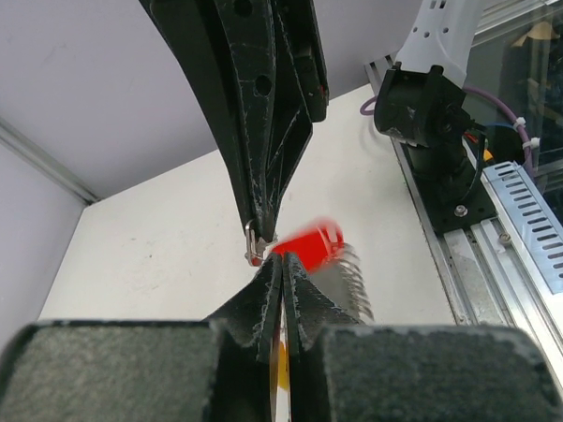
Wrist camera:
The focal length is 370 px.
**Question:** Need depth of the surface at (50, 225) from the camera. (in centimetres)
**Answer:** I'd estimate 79.9cm.

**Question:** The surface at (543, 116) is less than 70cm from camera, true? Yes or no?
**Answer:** Yes

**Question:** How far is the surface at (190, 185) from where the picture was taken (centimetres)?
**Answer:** It's roughly 71.6cm from the lens.

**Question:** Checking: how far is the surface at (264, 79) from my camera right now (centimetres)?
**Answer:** 16.7cm from the camera.

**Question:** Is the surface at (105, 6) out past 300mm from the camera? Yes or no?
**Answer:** Yes

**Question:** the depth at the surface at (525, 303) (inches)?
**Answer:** The camera is 13.5in from the surface at (525, 303).

